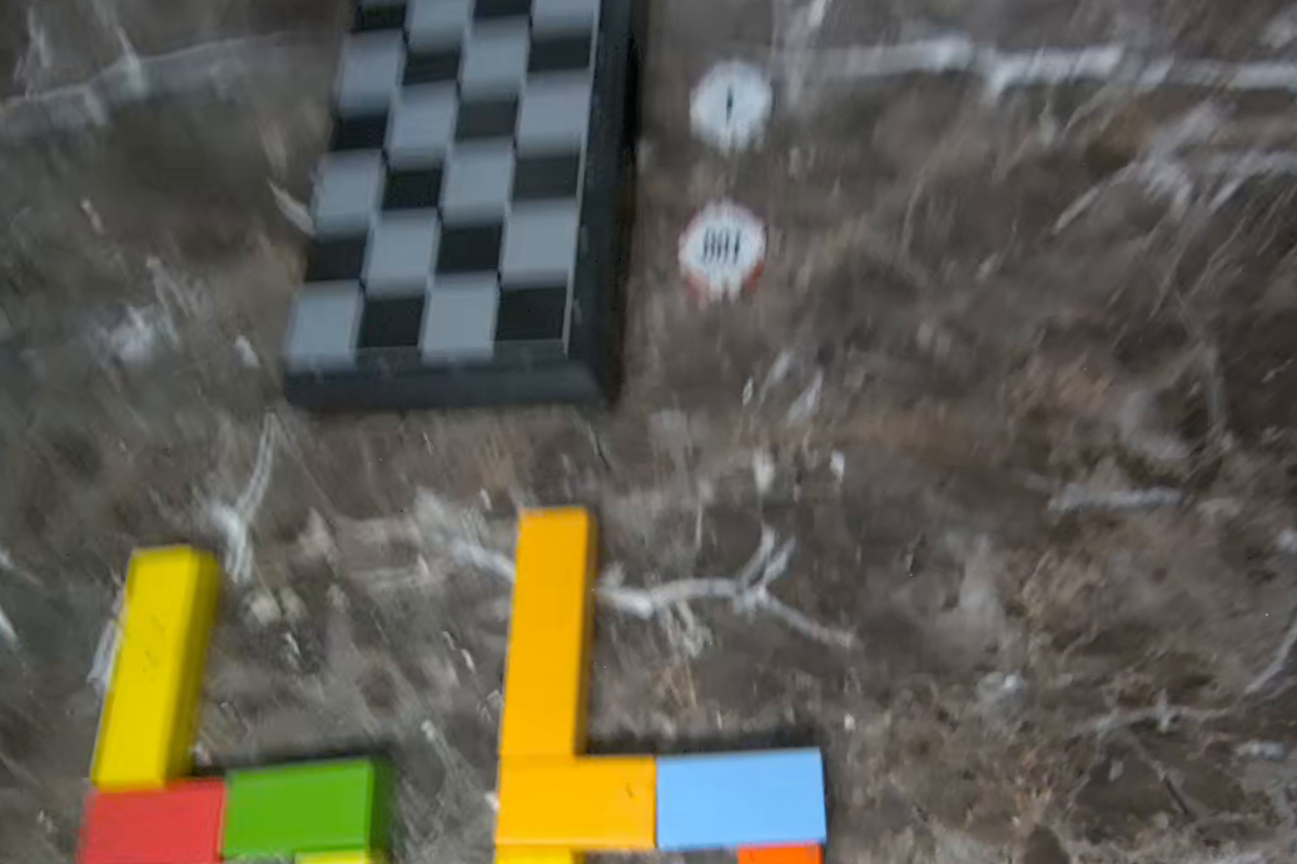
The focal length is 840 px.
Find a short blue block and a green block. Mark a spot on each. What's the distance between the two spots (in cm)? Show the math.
Short blue block: at (729, 797), depth ≈ 29.4 cm
Green block: at (303, 807), depth ≈ 31.5 cm
Offset across the image ≈ 16.0 cm
Depth offset = 31.5 - 29.4 = 2.1 cm
Distance = sqrt(offset across the image^2 + depth offset^2) = sqrt(16.0^2 + 2.1^2) = 16.1 cm
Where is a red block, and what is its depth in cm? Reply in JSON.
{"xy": [144, 828], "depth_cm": 32.2}
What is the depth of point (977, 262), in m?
0.351
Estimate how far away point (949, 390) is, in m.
0.338
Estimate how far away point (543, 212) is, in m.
0.354
